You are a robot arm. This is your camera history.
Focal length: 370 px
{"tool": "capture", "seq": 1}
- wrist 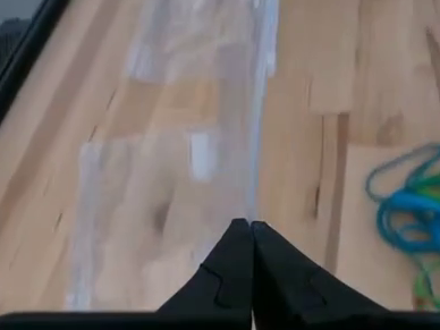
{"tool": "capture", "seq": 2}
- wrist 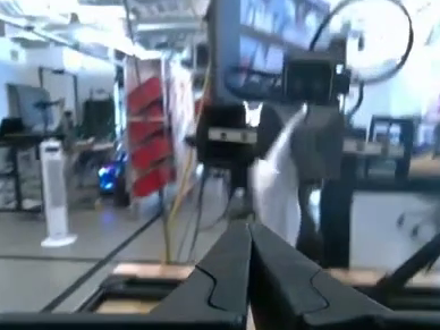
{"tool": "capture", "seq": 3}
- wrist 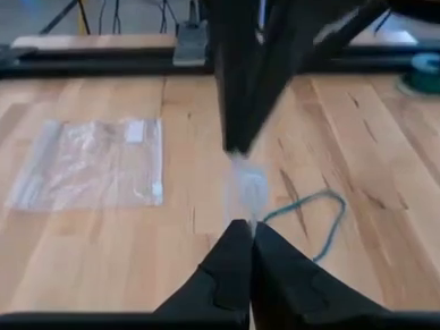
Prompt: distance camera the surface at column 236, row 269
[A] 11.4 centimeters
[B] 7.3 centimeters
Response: B

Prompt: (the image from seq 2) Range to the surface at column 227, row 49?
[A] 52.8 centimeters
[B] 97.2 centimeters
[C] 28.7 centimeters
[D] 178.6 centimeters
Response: B

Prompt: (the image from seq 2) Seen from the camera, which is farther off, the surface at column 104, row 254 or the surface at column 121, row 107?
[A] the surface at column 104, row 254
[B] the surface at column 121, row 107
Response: B

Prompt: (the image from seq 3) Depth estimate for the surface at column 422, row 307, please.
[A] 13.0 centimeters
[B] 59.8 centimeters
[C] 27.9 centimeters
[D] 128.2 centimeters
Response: C

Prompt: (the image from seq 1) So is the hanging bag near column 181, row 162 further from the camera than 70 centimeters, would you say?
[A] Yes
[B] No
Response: B

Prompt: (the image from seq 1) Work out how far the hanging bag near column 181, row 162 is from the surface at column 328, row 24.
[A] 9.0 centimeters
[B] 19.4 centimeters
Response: B

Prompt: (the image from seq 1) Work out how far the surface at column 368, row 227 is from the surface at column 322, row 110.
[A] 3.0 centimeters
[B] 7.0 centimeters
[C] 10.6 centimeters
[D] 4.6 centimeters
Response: C

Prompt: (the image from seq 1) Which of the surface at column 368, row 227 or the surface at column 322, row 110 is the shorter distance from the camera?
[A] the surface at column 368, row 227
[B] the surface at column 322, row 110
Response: A

